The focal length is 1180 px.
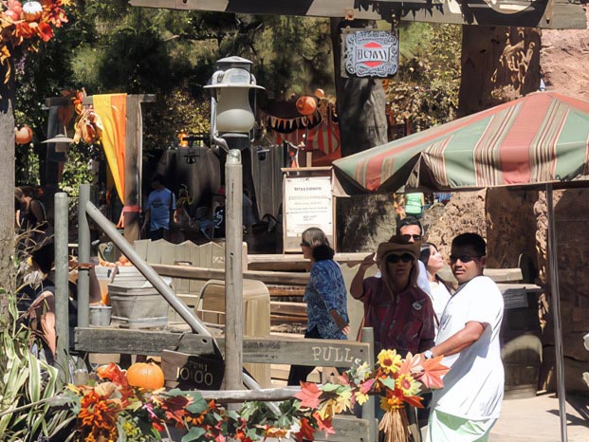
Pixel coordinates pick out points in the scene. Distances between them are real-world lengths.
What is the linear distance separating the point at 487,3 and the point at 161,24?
1189cm

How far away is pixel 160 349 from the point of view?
271 inches

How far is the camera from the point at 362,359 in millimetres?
6101

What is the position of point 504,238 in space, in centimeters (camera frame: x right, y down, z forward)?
(217, 18, 1210)

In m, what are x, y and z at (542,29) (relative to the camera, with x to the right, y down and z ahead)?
(2.27, -1.74, 10.58)

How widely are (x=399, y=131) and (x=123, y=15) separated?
1063 cm

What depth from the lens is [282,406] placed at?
18.3 feet

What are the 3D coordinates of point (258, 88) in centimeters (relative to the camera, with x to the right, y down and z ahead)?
(-21, -79, 699)

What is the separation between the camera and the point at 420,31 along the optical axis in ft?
69.4

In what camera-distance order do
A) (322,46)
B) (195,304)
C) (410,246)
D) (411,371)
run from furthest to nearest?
(322,46) → (195,304) → (410,246) → (411,371)

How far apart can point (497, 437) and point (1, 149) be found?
459 cm

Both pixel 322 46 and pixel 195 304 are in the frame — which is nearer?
pixel 195 304

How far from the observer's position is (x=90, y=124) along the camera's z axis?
15.1 meters

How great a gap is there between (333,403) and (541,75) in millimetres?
6458

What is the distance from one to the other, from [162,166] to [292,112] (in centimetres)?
235

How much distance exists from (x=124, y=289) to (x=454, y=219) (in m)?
4.37

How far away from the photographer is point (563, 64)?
1103 centimetres

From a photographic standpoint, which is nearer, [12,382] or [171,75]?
[12,382]

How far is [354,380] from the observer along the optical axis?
5.67 meters

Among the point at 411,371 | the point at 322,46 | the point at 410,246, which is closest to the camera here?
the point at 411,371

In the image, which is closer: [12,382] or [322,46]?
[12,382]

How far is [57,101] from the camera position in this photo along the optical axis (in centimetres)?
1549

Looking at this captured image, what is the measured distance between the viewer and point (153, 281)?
706cm
